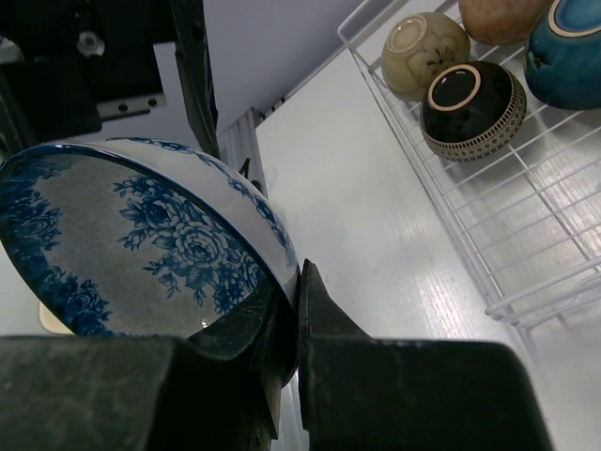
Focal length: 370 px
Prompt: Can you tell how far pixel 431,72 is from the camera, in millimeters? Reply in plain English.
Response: The camera is separated from pixel 431,72 by 438 millimeters.

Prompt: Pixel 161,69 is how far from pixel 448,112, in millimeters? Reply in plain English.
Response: The 3D distance between pixel 448,112 and pixel 161,69 comes to 562 millimeters.

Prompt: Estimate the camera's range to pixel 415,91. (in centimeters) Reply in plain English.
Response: Measured from the camera, pixel 415,91 is 46.3 centimeters away.

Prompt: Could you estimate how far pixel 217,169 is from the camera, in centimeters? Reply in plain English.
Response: Measured from the camera, pixel 217,169 is 11.7 centimeters away.

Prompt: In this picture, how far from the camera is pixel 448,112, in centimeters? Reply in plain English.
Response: Pixel 448,112 has a depth from the camera of 37.8 centimeters.

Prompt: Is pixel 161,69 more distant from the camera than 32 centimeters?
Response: Yes

